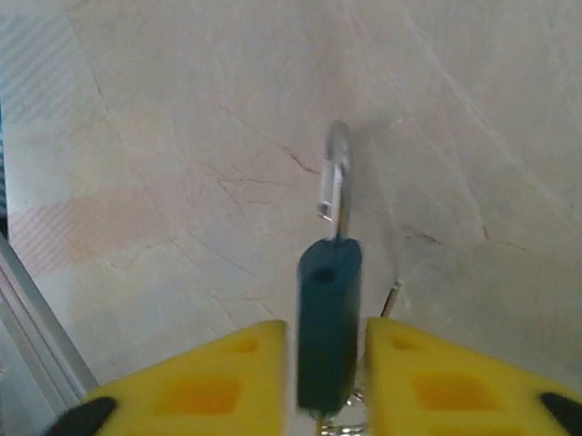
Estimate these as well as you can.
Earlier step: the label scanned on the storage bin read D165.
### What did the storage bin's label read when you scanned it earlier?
It read D165.

### Before approaching the point @ (330, 319), how far must I move horizontally and vertically to be lined up? Report lengths in centimetres. Positive means right and up.
[0.1, 0.7]

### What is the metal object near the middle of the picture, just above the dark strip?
It is a silver carabiner-style clip.

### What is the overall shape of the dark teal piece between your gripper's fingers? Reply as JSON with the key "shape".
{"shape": "elongated strip with a rounded top end"}

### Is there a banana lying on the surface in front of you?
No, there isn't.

